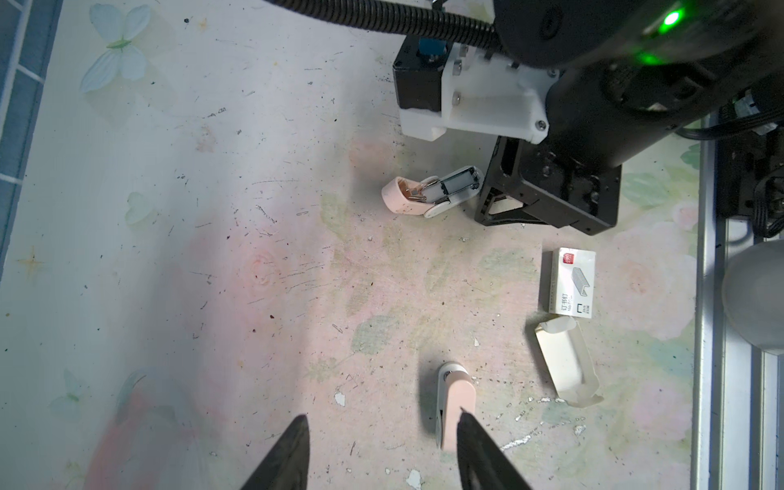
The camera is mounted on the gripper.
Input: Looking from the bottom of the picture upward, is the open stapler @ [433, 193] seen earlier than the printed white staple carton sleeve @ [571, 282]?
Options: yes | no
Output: no
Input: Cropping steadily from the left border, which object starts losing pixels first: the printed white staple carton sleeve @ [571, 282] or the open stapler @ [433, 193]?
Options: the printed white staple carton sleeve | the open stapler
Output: the open stapler
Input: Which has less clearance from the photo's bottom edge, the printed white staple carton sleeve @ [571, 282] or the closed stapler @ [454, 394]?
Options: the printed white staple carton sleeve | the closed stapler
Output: the closed stapler
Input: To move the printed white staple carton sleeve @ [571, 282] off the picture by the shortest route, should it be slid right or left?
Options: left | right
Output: right
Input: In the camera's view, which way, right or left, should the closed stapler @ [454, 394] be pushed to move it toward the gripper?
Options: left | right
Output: left
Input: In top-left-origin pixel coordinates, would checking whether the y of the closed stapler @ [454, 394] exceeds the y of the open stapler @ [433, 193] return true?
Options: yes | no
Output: yes
